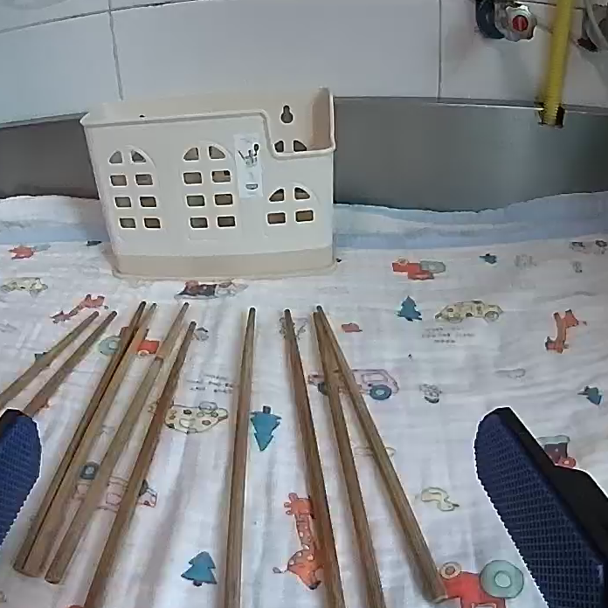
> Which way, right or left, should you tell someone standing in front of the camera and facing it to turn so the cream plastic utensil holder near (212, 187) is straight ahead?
Right.
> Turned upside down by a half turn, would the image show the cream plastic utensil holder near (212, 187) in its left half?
No.
